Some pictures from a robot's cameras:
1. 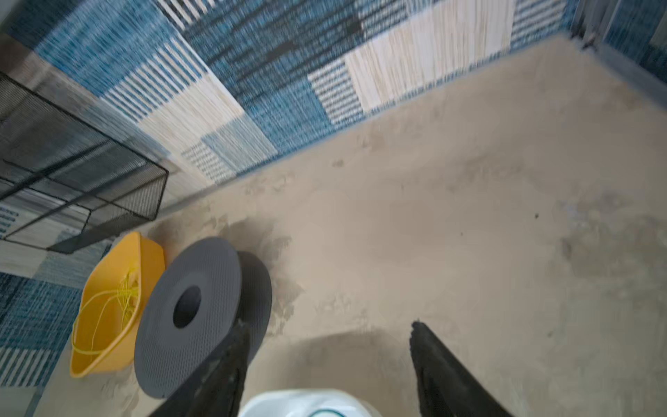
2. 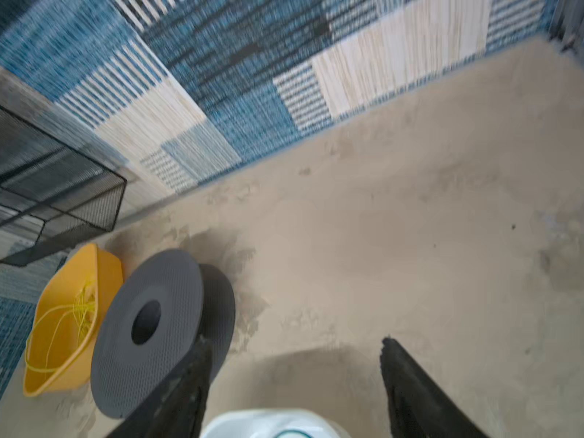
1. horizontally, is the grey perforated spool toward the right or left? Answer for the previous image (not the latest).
Left.
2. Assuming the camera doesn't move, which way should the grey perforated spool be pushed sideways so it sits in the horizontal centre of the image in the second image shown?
Right.
